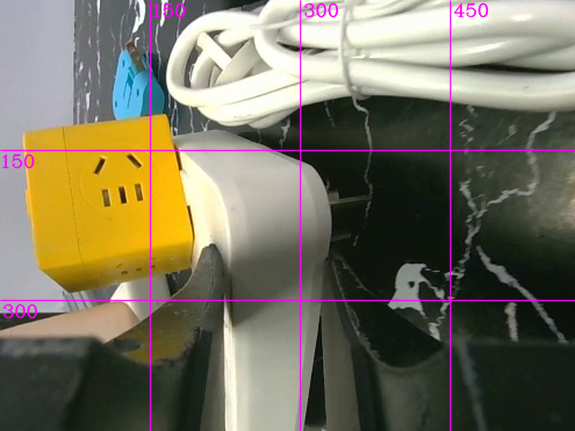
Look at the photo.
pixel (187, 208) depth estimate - 19 cm
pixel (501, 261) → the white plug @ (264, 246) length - 7 cm
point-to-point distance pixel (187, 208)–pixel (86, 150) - 5 cm
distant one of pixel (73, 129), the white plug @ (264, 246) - pixel (73, 129)
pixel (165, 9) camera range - 30 cm
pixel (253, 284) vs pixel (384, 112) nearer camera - pixel (253, 284)
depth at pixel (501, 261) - 13 cm
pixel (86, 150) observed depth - 19 cm
